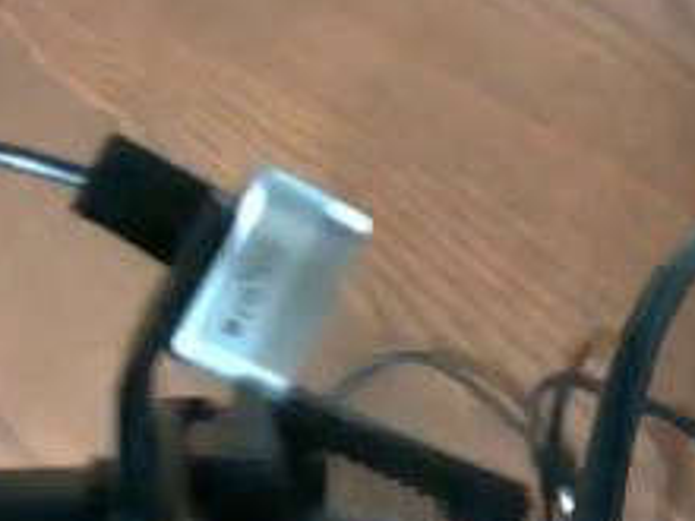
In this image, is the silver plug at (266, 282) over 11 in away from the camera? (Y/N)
N
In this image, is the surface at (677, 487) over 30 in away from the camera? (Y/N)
N
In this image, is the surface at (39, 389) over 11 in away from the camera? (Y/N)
Y
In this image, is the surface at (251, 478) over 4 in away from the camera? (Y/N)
Y
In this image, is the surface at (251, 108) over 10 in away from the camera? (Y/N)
Y
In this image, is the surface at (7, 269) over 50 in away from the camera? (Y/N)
N
